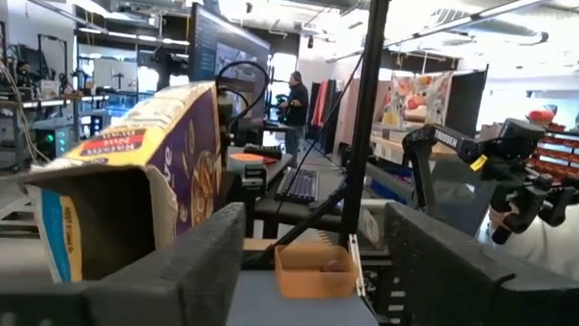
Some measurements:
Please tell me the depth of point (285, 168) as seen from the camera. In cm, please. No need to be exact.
approximately 154 cm
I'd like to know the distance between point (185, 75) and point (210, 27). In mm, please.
approximately 234 mm
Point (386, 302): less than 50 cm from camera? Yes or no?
no
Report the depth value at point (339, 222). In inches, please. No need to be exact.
approximately 47 in
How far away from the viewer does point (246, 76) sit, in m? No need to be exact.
approximately 1.44 m
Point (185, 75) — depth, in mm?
approximately 1212 mm
